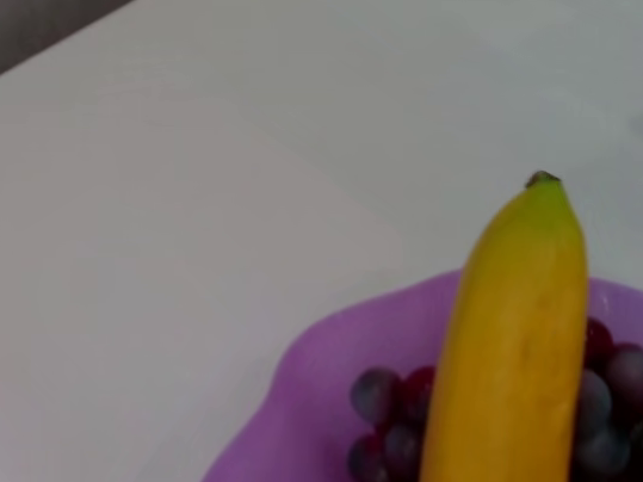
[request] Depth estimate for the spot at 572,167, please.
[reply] 36.4 cm
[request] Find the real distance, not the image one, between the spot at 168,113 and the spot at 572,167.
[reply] 22.1 cm
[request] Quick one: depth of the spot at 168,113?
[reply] 41.6 cm
